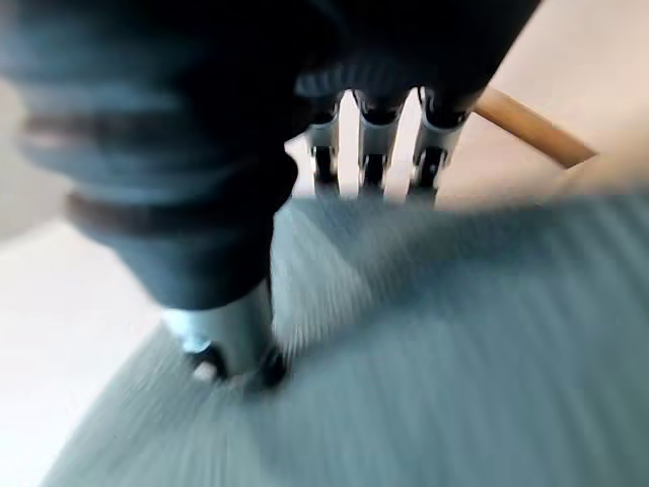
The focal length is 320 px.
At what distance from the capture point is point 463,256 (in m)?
0.09

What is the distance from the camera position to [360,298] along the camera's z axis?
0.10 m

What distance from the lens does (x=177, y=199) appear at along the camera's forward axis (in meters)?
0.05

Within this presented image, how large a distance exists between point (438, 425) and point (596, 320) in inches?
1.48

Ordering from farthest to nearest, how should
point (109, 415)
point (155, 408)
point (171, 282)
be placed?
point (109, 415), point (155, 408), point (171, 282)

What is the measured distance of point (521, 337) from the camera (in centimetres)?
6.6

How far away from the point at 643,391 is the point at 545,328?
0.04 metres

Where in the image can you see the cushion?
(457,355)

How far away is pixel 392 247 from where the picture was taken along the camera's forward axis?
0.330ft

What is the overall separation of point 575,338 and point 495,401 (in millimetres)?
20

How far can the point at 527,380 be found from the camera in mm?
61

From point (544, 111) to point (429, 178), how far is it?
50.7 cm

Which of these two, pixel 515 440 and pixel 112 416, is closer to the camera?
pixel 515 440

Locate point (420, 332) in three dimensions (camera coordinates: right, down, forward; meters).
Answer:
(0.026, 0.017, 0.075)

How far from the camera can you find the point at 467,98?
3.72 inches

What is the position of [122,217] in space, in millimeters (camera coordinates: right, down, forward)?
(-32, -7, 56)

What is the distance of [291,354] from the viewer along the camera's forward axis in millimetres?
91

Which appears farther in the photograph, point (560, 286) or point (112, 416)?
point (112, 416)
